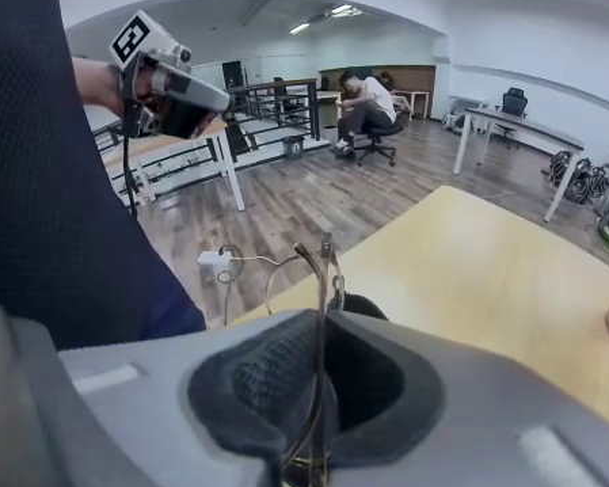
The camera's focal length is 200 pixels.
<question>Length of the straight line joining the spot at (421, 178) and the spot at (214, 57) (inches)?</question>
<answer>about 236.2 inches</answer>
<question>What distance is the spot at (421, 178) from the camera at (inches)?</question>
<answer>about 79.0 inches</answer>
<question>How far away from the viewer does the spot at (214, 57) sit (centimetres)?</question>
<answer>about 394.1 centimetres</answer>
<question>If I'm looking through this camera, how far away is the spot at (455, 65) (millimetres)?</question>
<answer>about 2903 millimetres</answer>
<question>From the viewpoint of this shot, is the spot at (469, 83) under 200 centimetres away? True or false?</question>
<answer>false</answer>
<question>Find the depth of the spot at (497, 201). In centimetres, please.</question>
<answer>about 153.8 centimetres</answer>
